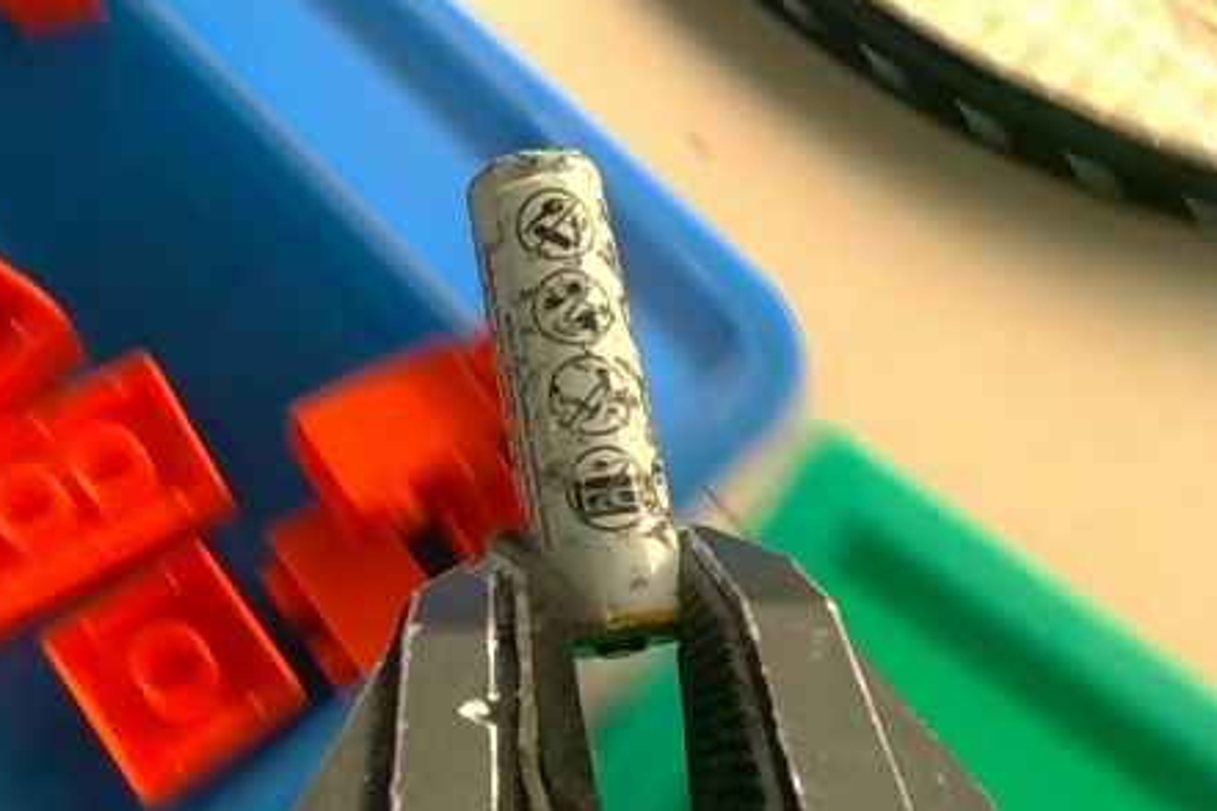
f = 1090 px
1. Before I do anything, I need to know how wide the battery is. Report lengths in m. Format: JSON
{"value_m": 0.013}
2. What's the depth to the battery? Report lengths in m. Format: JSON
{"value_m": 0.094}
